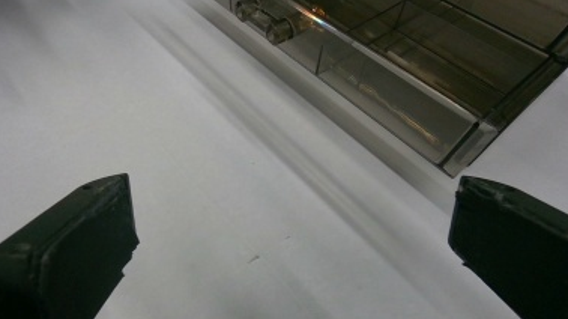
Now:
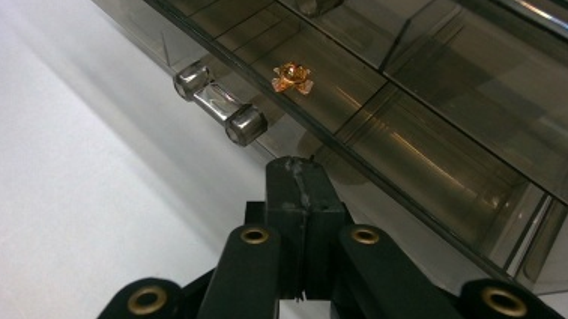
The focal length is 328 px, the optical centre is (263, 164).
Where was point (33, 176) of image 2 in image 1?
[159, 73]
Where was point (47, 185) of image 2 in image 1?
[168, 79]
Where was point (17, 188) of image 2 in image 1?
[149, 79]
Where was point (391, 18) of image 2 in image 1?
out of view
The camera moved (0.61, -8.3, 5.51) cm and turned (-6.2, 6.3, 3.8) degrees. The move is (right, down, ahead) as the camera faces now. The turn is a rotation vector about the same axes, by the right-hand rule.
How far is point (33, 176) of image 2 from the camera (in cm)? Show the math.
Same point in image 1: (159, 73)
Lens distortion: small
With the camera's turn undone = (159, 73) rotated by (6.2, -6.3, -3.8) degrees = (105, 37)
Shift in y = 37 − 176 = -139 px
Pixels from centre = 37 − 164 = -127 px
Depth = (focal length × move down − pixels from centre × move ahead) ÷ shift = (328 × (-8.3) − (-127) × 5.51) ÷ (-139) = (-2722.4 − (-699.77)) ÷ (-139) = -2022.63 ÷ (-139) = 14.6 cm
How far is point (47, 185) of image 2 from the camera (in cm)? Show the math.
Same point in image 1: (168, 79)
Lens distortion: small
With the camera's turn undone = (168, 79) rotated by (6.2, -6.3, -3.8) degrees = (116, 44)
Shift in y = 44 − 185 = -141 px
Pixels from centre = 44 − 164 = -120 px
Depth = (focal length × move down − pixels from centre × move ahead) ÷ shift = (328 × (-8.3) − (-120) × 5.51) ÷ (-141) = (-2722.4 − (-661.2)) ÷ (-141) = -2061.2 ÷ (-141) = 14.6 cm
